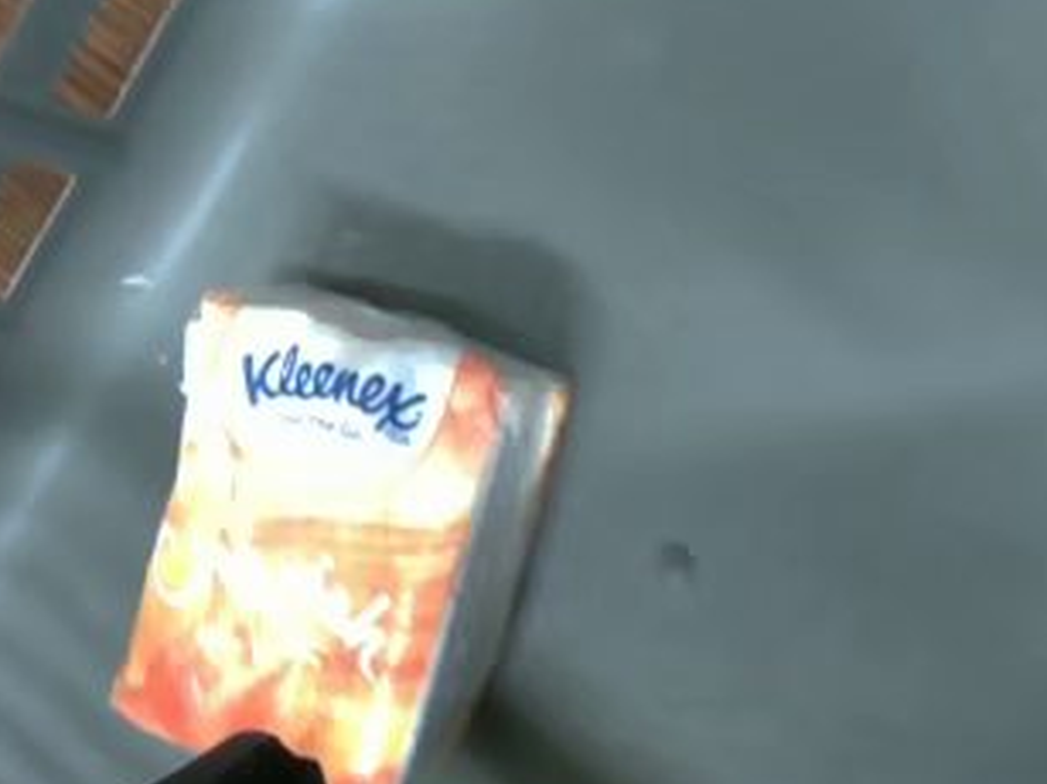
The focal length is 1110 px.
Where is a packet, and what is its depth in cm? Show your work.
Position in the image: (366, 427)
Opposite edges: (165, 514), (511, 609)
Apparent size = sqrt((511 - 165)**2 + (609 - 514)**2) = 359 px
Real size ~ 5.4 cm
Depth = focal length * real size / apparent size = 1110 * 5.4 / 359 = 16.7 cm
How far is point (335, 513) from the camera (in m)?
0.161
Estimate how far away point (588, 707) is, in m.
0.186
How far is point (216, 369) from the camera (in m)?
0.163
